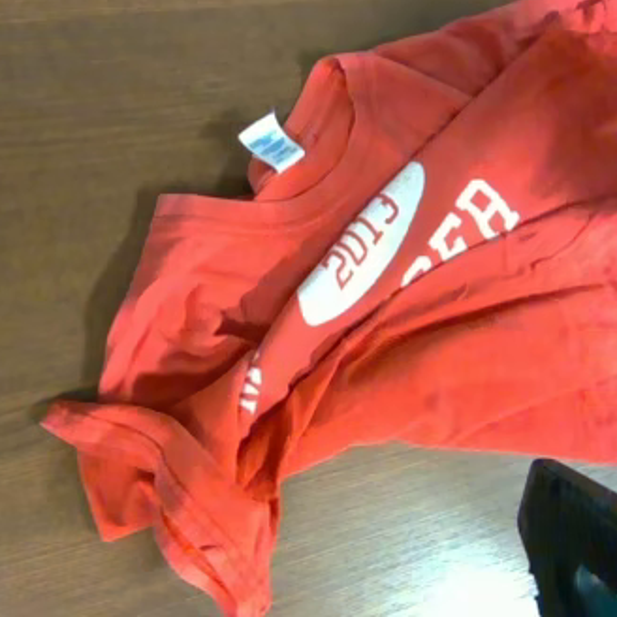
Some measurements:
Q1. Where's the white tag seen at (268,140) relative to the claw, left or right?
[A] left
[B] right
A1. B

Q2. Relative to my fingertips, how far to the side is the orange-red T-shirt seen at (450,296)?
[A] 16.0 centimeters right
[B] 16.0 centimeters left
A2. A

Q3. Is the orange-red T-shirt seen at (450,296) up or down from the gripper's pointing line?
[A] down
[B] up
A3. A

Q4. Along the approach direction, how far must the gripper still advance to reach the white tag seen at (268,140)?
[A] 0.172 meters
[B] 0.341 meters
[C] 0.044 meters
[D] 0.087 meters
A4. B

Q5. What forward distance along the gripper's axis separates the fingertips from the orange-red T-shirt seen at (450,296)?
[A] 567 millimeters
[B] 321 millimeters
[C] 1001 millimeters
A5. B

